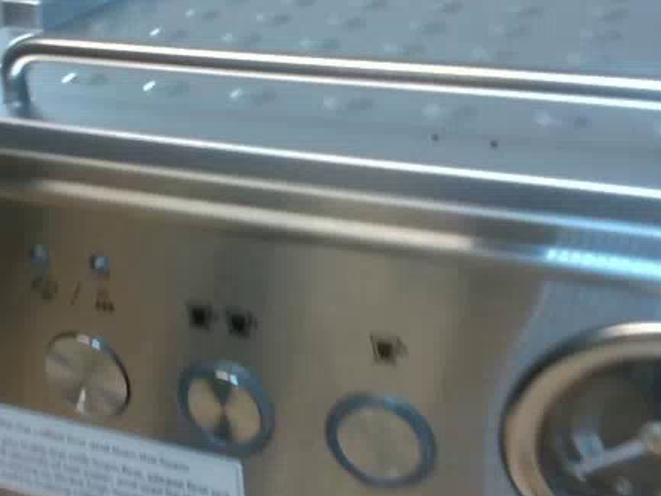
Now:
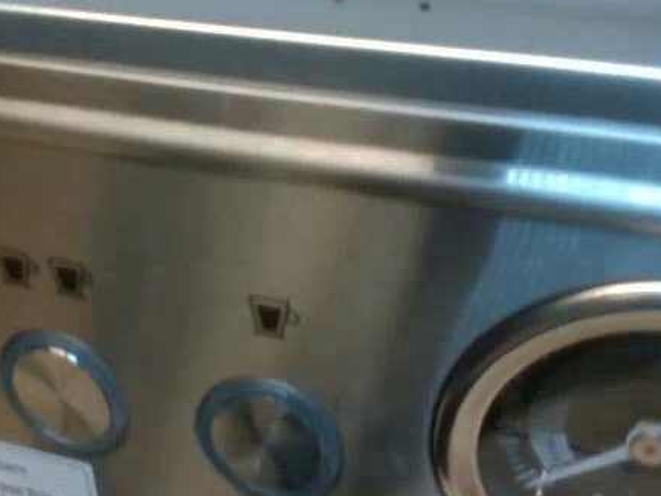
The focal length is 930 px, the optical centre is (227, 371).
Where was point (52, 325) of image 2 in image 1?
[222, 357]
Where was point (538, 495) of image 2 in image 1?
[580, 479]
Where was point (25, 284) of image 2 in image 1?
[206, 327]
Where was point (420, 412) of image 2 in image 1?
[493, 417]
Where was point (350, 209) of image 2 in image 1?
[446, 275]
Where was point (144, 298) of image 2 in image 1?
[293, 337]
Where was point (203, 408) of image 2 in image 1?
[333, 416]
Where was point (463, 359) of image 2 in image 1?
[524, 378]
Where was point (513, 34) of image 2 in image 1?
[556, 162]
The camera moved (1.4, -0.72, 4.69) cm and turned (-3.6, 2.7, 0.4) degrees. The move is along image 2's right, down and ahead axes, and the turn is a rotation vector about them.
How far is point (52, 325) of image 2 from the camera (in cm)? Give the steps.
Same point in image 1: (222, 357)
Lens distortion: small
With the camera's turn undone = (222, 357) rotated by (3.6, -2.7, -0.4) degrees = (178, 299)
Shift in x = 178 - 52 = 126 px
Pixels from centre = 178 - 227 = -49 px
Depth = (focal length * move right - pixels from centre * move ahead) / shift = (930 * 1.4 - (-49) * 4.69) / 126 = (1302 - (-229.81)) / 126 = 1531.81 / 126 = 12.2 cm
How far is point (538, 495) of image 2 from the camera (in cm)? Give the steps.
Same point in image 1: (580, 479)
Lens distortion: small
With the camera's turn undone = (580, 479) rotated by (3.6, -2.7, -0.4) degrees = (530, 417)
Shift in y = 417 - 495 = -78 px
Pixels from centre = 417 - 371 = 46 px
Depth = (focal length * move down - pixels from centre * move ahead) / shift = (930 * (-0.72) - 46 * 4.69) / (-78) = (-669.6 - 215.74) / (-78) = -885.34 / (-78) = 11.4 cm
